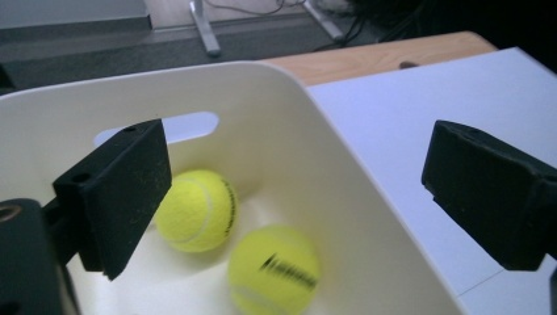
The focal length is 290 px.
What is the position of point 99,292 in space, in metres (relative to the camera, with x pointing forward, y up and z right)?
(0.216, -0.103, -0.137)

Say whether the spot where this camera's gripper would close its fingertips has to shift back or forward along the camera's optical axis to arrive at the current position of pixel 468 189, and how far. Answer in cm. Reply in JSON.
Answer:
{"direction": "back", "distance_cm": 2.9}

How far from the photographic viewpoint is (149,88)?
0.575 ft

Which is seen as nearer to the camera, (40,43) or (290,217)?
(290,217)

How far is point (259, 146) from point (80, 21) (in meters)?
1.664

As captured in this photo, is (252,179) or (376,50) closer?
(252,179)

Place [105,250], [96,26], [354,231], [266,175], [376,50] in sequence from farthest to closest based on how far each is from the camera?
[96,26] > [376,50] > [266,175] > [354,231] > [105,250]

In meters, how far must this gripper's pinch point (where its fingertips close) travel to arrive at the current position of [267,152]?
0.138

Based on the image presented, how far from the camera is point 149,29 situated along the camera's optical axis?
158.1 cm

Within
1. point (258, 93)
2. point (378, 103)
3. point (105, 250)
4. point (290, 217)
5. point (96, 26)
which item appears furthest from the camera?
point (96, 26)

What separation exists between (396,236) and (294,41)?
5.755ft

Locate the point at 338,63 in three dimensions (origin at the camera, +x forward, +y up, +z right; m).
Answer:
(0.492, 0.163, 0.104)

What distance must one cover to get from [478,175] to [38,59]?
1772 millimetres

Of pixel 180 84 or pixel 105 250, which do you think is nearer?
pixel 105 250

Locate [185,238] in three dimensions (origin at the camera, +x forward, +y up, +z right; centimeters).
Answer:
(21.0, -5.9, -6.8)

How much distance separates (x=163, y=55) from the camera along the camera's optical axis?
1.465 m

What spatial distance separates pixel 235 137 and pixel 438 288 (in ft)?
0.551

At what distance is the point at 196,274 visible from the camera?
23.1 cm

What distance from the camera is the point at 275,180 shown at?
25.2cm

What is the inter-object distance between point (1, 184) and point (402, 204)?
331 mm

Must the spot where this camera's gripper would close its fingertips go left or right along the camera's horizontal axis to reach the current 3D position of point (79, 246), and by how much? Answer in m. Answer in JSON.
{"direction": "left", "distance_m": 0.050}

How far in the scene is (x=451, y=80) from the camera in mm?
473

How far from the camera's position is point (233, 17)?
1.787 m

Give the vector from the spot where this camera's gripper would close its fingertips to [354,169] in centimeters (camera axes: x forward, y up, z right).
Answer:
(4.6, -1.1, 3.6)

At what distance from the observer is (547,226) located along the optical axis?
63 mm

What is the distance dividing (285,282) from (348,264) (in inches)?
1.73

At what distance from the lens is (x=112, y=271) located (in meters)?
0.067
